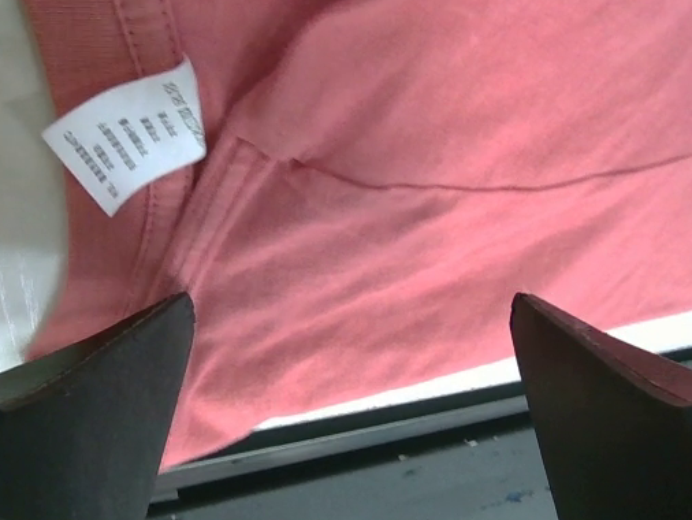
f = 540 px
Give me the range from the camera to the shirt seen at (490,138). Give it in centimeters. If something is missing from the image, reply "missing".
Around 15.7 centimetres.

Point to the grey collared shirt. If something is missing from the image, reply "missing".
missing

